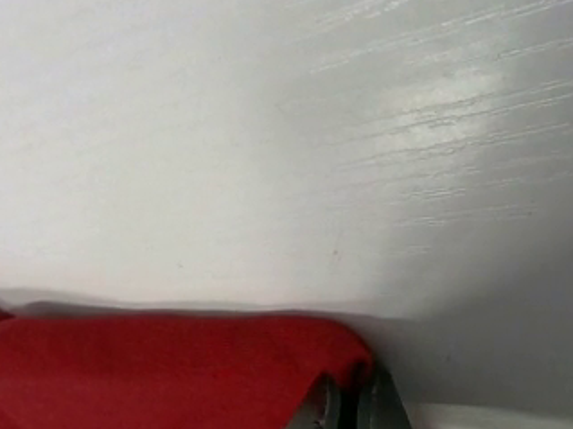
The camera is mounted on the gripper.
farther object (the spot at x=426, y=424 | the spot at x=537, y=401): spot at x=426, y=424
the spot at x=270, y=65 camera depth (inches): 4.4
spatial distance the spot at x=442, y=268 to the spot at x=523, y=262 (inches): 0.6
farther target (the spot at x=20, y=356, the spot at x=572, y=401): spot at x=20, y=356
the spot at x=442, y=268 camera distance (inches): 4.6
camera range to the spot at x=523, y=262 (inches): 4.2
